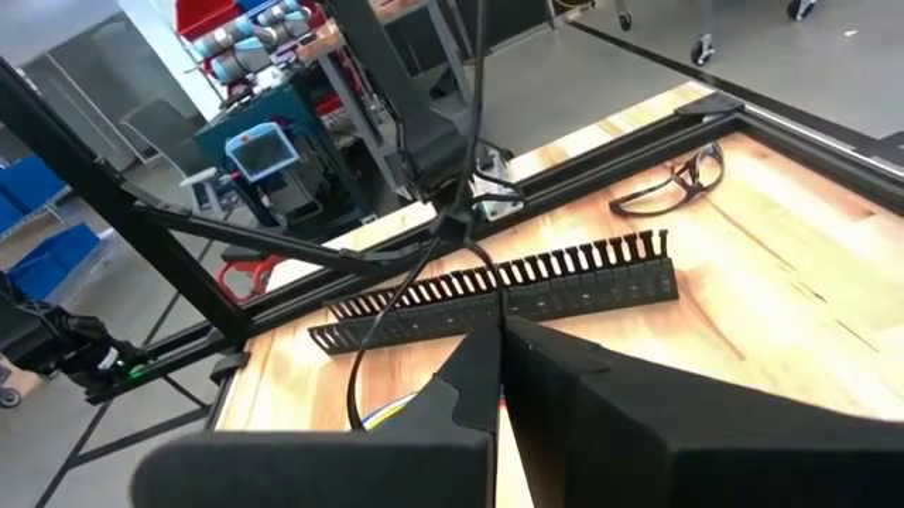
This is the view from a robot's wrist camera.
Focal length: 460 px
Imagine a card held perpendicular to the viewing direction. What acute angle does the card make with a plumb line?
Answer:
about 33 deg
